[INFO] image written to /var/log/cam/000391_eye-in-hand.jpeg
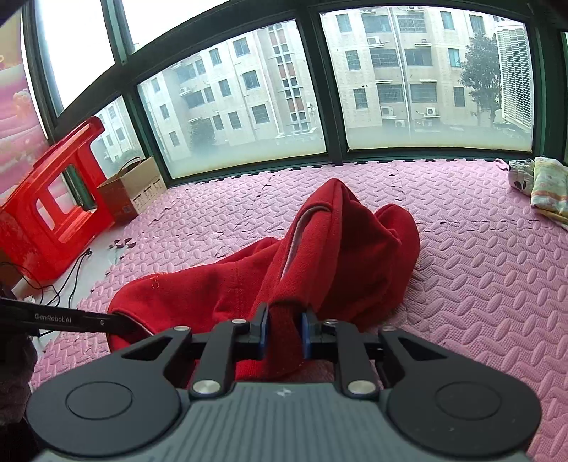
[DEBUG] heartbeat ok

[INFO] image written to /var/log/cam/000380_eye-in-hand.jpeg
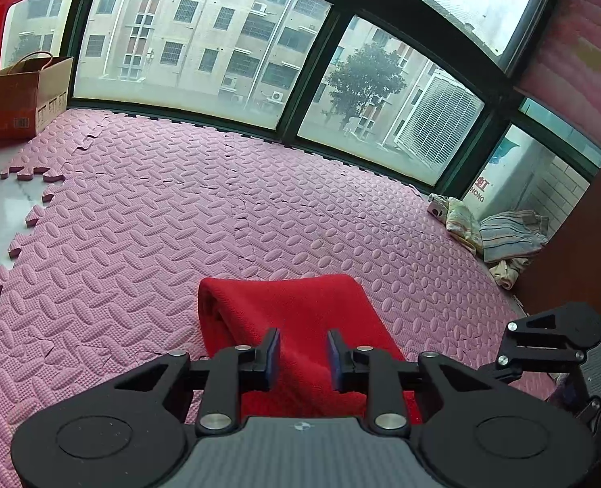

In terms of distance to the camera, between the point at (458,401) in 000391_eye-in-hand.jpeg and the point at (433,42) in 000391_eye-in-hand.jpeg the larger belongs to the point at (433,42) in 000391_eye-in-hand.jpeg.
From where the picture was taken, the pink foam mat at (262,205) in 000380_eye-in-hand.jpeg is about 47.3 cm away.
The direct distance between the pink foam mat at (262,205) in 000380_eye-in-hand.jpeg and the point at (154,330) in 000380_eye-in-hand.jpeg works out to 28.0 cm.
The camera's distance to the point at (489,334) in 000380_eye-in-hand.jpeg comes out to 44.0 cm.
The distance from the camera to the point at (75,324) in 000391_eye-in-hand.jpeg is 15.5 cm.
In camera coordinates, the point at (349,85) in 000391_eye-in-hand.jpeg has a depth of 54.8 cm.
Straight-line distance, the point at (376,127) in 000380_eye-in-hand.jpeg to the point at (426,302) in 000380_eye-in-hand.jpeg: 58.4 cm.
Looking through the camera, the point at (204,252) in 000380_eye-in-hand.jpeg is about 34.0 cm away.
